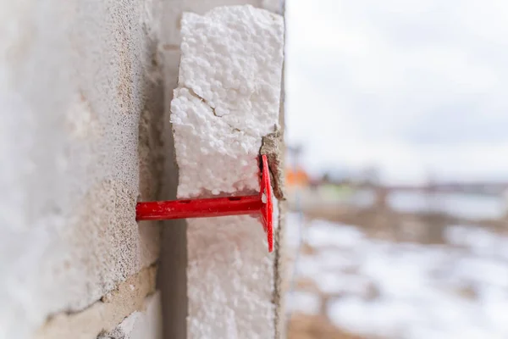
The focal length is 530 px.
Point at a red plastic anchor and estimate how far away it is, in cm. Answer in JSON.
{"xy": [217, 206], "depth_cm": 33.3}
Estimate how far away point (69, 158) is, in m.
0.25
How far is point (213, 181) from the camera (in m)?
0.35
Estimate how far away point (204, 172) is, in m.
0.35
